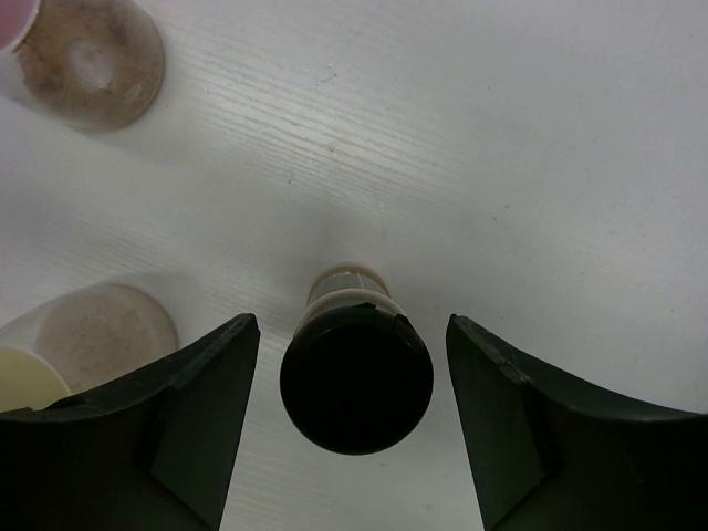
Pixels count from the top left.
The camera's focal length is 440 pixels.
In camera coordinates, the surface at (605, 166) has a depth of 209 mm.
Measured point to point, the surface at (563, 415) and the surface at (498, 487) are 40 mm apart.
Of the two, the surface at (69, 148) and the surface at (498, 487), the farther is the surface at (69, 148).
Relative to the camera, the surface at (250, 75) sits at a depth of 199 mm.
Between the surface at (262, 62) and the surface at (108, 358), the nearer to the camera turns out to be the surface at (108, 358).
